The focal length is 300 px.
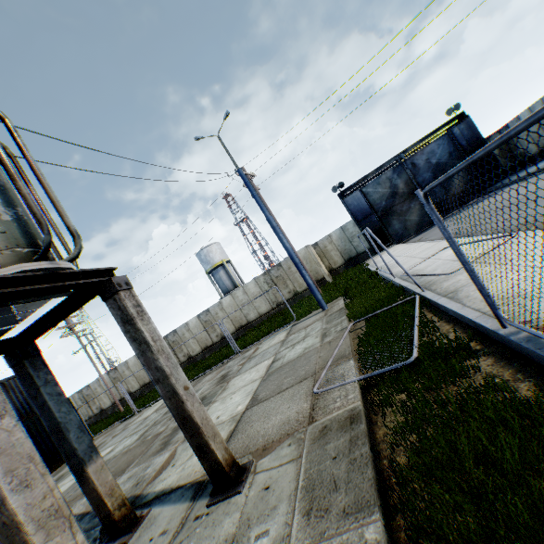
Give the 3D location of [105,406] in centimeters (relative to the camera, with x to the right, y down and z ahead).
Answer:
(-1593, 1288, 2795)

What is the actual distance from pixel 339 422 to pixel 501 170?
26.9 m

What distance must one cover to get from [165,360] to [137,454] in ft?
21.9

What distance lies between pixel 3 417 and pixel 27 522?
2.56ft

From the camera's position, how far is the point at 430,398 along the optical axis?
12.5 feet

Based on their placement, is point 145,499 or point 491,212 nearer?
point 145,499

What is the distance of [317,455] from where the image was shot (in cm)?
372

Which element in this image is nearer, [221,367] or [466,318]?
[466,318]

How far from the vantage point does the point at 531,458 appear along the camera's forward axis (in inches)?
85.2

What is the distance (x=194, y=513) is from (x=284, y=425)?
5.85 feet

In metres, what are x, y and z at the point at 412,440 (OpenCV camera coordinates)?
(1.57, 1.88, 3.25)

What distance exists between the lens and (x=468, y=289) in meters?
6.05

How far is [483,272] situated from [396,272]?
19.7 feet

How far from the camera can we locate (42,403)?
184 inches

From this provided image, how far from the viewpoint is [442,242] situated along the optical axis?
12707mm

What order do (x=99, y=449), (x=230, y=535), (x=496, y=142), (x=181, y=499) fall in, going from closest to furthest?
(x=496, y=142) → (x=230, y=535) → (x=181, y=499) → (x=99, y=449)

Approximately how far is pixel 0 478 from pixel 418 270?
1099 cm

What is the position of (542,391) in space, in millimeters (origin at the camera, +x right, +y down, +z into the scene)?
(2522, 1119, 2737)

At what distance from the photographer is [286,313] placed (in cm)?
1847

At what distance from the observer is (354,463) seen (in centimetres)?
320

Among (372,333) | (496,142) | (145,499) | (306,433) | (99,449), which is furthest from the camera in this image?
(99,449)

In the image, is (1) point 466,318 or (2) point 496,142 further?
(1) point 466,318

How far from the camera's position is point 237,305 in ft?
80.4
